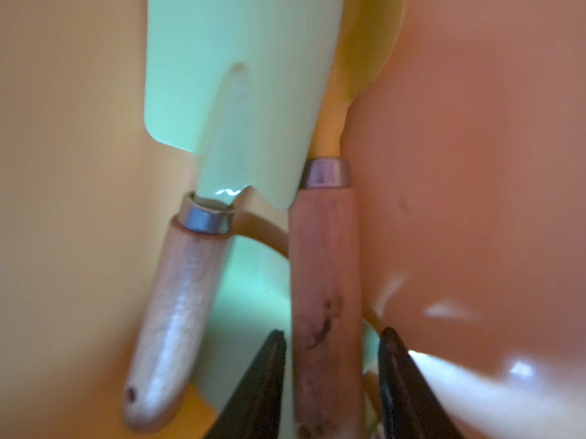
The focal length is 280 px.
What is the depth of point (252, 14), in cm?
7.9
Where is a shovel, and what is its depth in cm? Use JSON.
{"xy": [245, 4], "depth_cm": 7.9}
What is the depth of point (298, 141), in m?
0.081
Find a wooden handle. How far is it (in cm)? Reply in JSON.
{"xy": [323, 214], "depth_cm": 8.0}
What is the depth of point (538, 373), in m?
0.080
